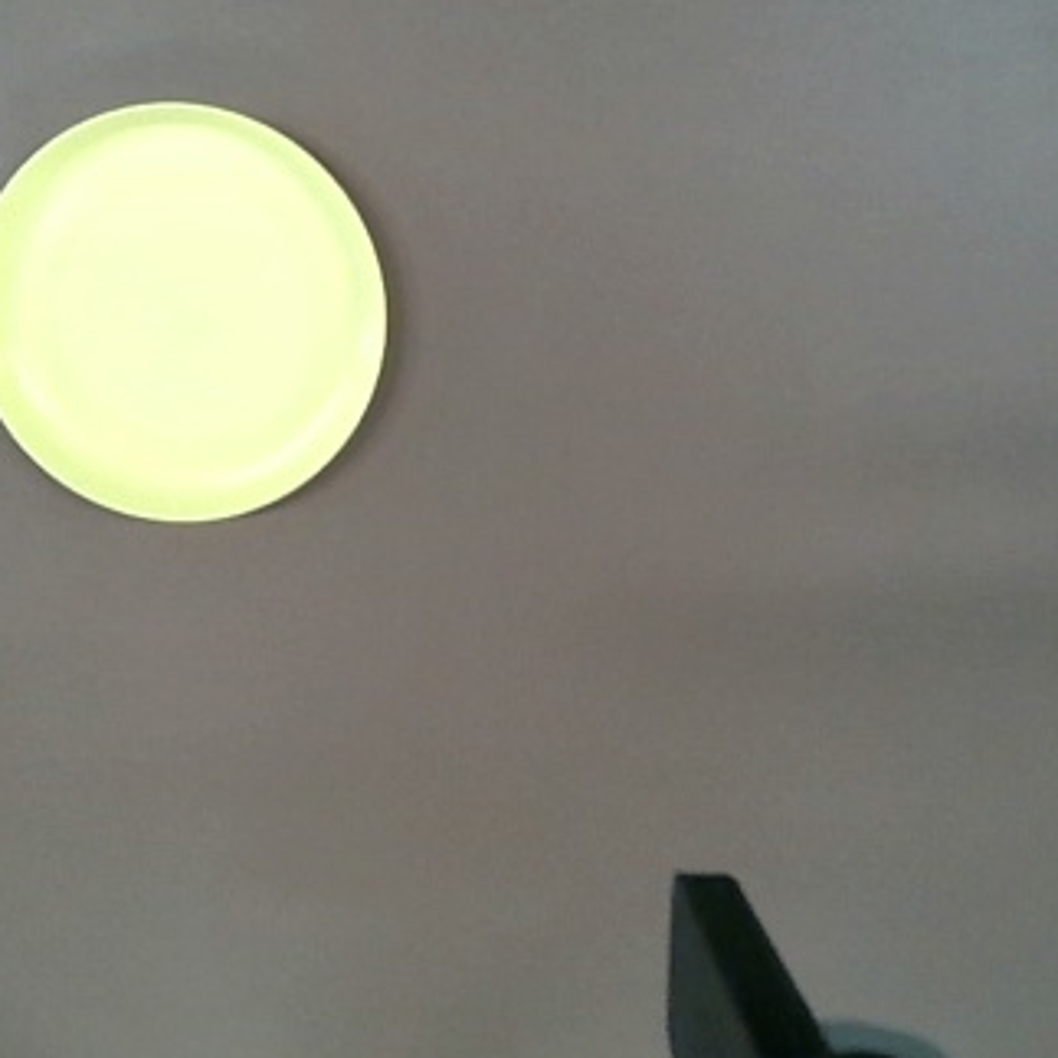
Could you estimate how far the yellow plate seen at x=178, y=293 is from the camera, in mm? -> 571 millimetres
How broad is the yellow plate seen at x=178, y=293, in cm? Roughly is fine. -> 19 centimetres
